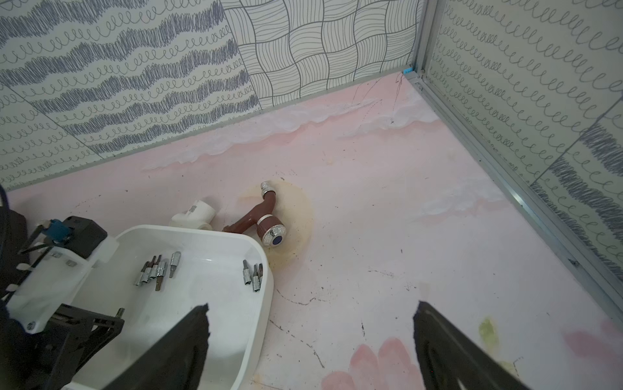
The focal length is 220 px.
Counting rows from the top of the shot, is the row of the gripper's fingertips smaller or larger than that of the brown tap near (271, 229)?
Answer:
larger
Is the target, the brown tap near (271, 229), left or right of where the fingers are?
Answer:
left
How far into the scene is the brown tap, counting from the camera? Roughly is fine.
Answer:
0.30 m
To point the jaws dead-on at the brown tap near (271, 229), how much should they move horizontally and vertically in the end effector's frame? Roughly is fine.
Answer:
0.05 m to the left, 0.09 m down
